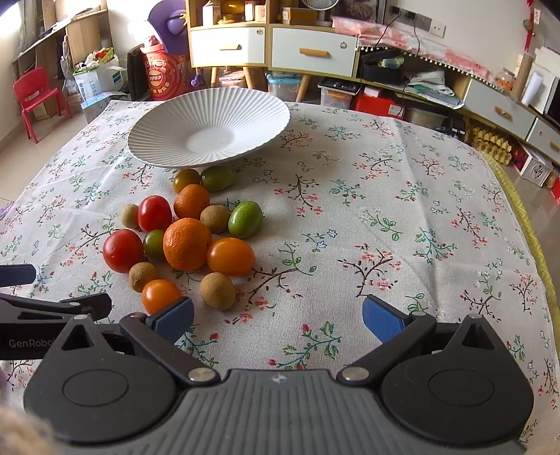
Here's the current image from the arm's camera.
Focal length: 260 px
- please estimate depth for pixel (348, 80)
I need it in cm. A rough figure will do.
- About 100 cm from the camera.
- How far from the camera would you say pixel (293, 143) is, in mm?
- The camera is 332 mm from pixel (293, 143).
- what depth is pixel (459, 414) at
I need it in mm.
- 34 mm.
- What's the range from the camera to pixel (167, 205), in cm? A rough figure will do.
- 22 cm from the camera.
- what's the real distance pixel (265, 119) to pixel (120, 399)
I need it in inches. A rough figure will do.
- 13 in or so.
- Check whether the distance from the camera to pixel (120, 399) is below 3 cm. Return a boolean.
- false
